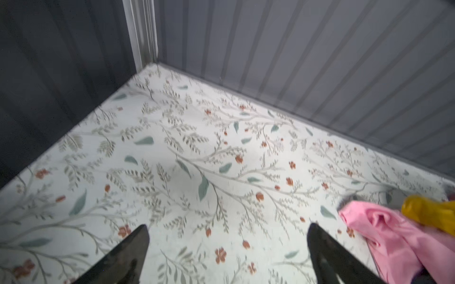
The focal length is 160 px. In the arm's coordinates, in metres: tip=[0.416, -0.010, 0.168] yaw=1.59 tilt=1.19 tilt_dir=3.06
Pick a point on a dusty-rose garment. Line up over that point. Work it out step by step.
Dusty-rose garment: pixel (408, 246)
Spot straight below the gripper: (199, 263)
Offset right in the image ≈ 0.319 m
Offset up in the image ≈ 0.020 m
Image right, in the arm's axes = (cos(yaw), sin(yaw)) = (cos(1.59), sin(1.59)) = (-0.019, 1.000)
Image up, in the arm's axes = (-sin(yaw), cos(yaw)) = (-1.000, -0.019)
Move = offset right × image right + offset up × image up = 0.319 × (-0.019, 1.000) + 0.020 × (-1.000, -0.019) = (-0.026, 0.319) m
New position = tip + move = (0.416, -0.010) + (-0.026, 0.319) = (0.390, 0.309) m
Distance to move = √((-0.026)² + 0.319²) = 0.320 m
Lined up before moving (within 0.02 m)? 0.320 ≥ 0.02, so no
